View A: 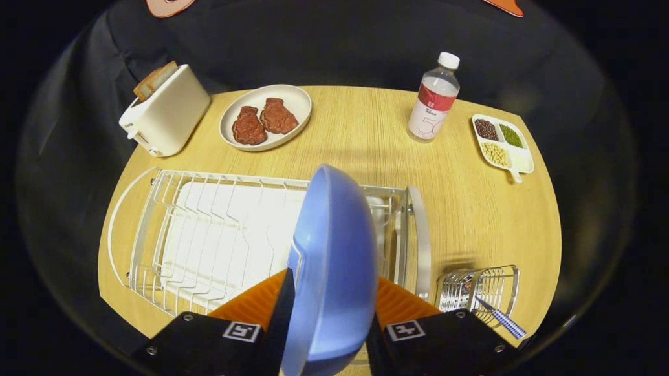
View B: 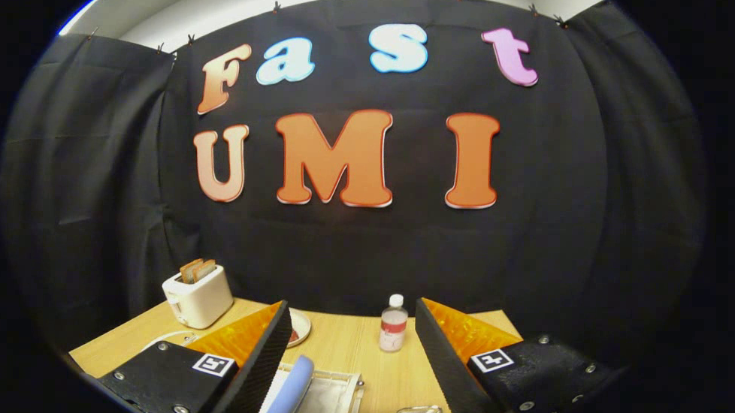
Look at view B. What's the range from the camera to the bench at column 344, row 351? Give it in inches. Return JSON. {"answer_in": 19.8}
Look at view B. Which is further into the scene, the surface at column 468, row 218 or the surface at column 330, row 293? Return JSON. {"answer": "surface at column 330, row 293"}
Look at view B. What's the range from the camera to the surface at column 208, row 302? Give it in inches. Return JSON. {"answer_in": 20.8}
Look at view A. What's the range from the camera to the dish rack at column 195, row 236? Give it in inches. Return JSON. {"answer_in": 11.7}
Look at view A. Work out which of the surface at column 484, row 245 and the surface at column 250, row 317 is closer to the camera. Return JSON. {"answer": "surface at column 250, row 317"}
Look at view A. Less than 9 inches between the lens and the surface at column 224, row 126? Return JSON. {"answer": false}
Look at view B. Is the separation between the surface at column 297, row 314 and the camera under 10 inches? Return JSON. {"answer": false}
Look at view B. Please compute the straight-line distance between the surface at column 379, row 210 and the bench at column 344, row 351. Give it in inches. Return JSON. {"answer_in": 17.4}
